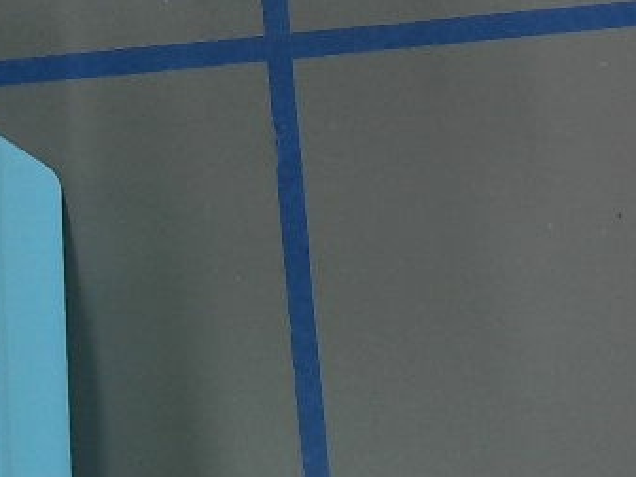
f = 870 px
Depth reading at the point at (82, 99)?
=> about 34.5 centimeters
distance from camera to the point at (173, 220)?
=> about 34.6 centimeters
How far does the point at (125, 298) lie from the point of view of this shot?
=> about 34.6 centimeters
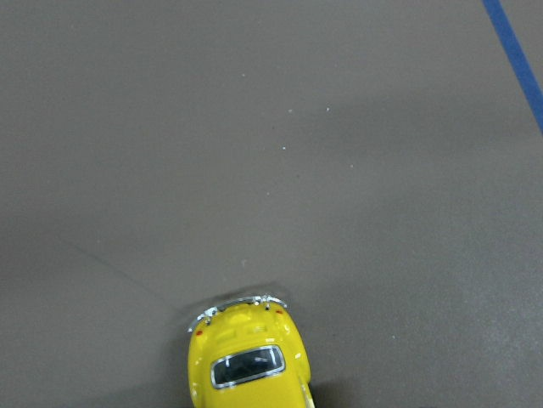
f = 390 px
Depth reading at the point at (360, 82)?
=> about 20.8 centimeters
distance from camera to the point at (372, 315)?
=> about 17.9 centimeters
How far does the point at (72, 149) lie from the point of view of this shot?
=> about 19.1 centimeters
